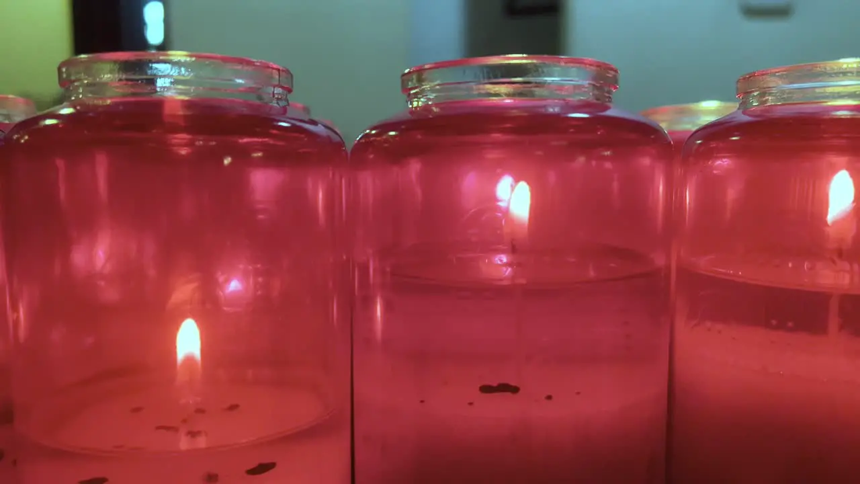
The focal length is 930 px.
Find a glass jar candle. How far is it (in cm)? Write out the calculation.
Pixel: (688, 117)
Edges: (641, 115), (737, 107)
Span in the image = √((737 − 641)² + (115 − 107)²) = 96 px
Real span ≈ 2.9 cm
Distance = focal length × real span / span in the image = 930 × 2.9 / 96 = 28.1 cm
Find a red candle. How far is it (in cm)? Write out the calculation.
Pixel: (510, 280)
Edges: (507, 480), (514, 56)
Span in the image = √((514 − 507)² + (480 − 56)²) = 424 px
Real span ≈ 9.9 cm
Distance = focal length × real span / span in the image = 930 × 9.9 / 424 = 21.7 cm
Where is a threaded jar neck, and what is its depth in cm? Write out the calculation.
Pixel: (173, 76)
Edges: (58, 72), (291, 79)
Span in the image = √((291 − 58)² + (79 − 72)²) = 233 px
Real span ≈ 5.2 cm
Distance = focal length × real span / span in the image = 930 × 5.2 / 233 = 20.8 cm
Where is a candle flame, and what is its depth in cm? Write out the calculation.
Pixel: (840, 196)
Edges: (832, 224), (845, 170)
Span in the image = √((845 − 832)² + (224 − 170)²) = 56 px
Real span ≈ 1.3 cm
Distance = focal length × real span / span in the image = 930 × 1.3 / 56 = 21.6 cm
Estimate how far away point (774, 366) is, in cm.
21.3
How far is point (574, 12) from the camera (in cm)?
33.0
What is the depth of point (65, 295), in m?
0.209
